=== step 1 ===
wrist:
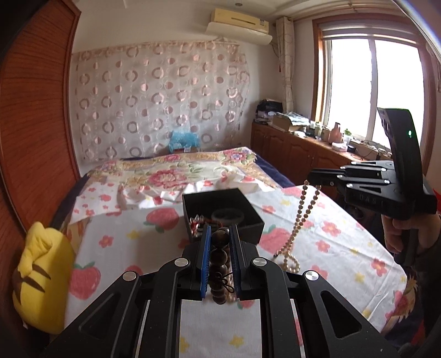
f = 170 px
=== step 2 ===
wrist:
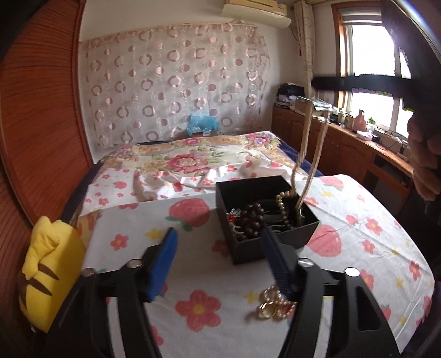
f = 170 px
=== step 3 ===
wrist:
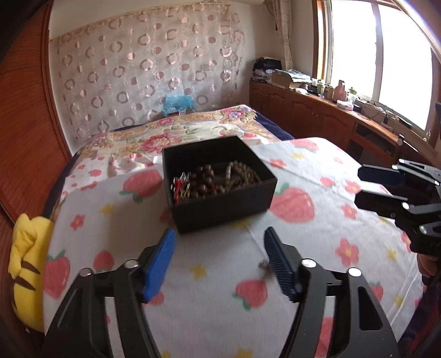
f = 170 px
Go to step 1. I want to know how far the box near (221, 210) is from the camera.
38.4 centimeters
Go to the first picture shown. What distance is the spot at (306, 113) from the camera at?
180.6 centimeters
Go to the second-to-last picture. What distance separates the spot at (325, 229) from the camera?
26.5 centimeters
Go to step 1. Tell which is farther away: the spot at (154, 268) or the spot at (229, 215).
the spot at (229, 215)
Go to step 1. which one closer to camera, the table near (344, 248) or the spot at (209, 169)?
the table near (344, 248)
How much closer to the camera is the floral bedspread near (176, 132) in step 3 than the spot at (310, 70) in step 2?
40.5 centimeters
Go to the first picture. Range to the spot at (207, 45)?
155.3 centimeters
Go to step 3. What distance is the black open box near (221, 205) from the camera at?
18.8 centimeters
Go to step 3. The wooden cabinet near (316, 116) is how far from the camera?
123.7 centimeters
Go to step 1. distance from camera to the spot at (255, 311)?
19.3 centimeters
